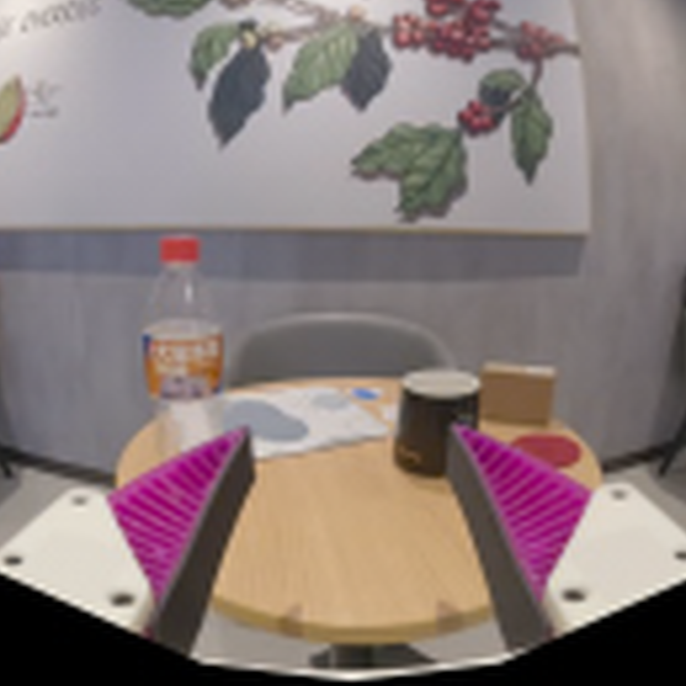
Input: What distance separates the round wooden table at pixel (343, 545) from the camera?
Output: roughly 0.37 m
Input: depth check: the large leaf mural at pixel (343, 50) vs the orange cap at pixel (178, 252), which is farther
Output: the large leaf mural
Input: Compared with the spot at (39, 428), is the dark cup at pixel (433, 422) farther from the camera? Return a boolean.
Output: false
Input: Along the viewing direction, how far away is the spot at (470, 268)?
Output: roughly 1.53 m
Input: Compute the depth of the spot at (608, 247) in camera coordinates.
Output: roughly 1.54 m
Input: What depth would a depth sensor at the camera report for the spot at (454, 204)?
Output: roughly 1.44 m
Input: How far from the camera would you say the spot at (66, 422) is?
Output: roughly 1.60 m
